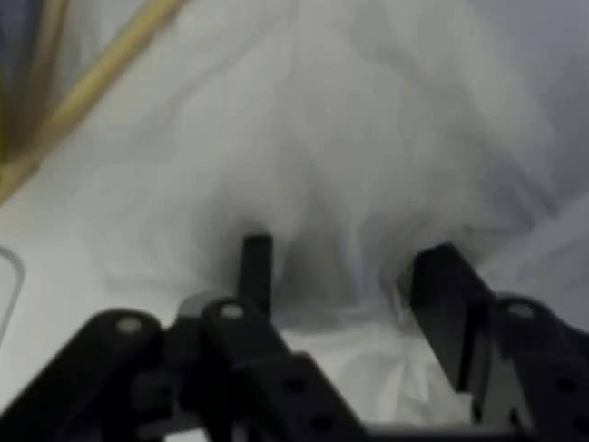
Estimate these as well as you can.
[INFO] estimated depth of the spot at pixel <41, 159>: 15cm
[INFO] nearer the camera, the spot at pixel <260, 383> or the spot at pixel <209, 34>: The spot at pixel <260, 383>
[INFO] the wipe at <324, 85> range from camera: 16cm
